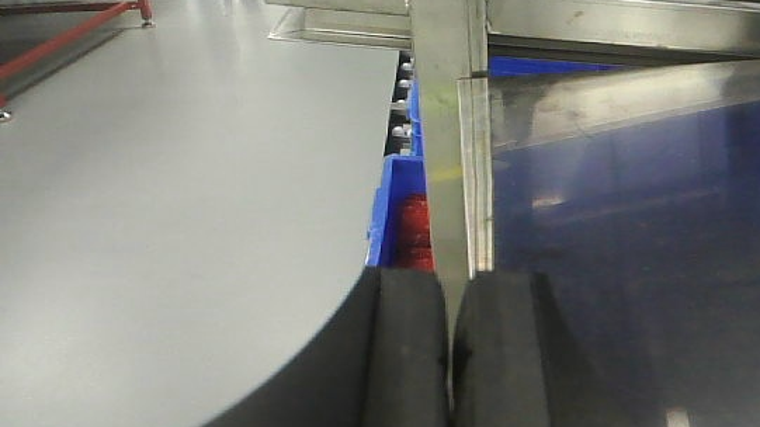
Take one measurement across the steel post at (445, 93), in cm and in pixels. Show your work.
Physical size ≈ 5.6 cm
Edge pixels: (420, 95), (486, 90)
Size in pixels = √((486 − 420)² + (95 − 90)²) = 66 px
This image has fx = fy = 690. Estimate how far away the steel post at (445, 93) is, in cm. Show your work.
Depth = focal length × physical size / size in pixels = 690 × 5.6 / 66 = 58.5 cm
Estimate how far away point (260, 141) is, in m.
2.49
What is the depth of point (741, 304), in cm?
31.2
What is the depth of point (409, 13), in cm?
58.0
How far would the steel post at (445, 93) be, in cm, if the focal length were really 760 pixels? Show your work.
Depth = focal length × physical size / size in pixels = 760 × 5.6 / 66 = 64.5 cm
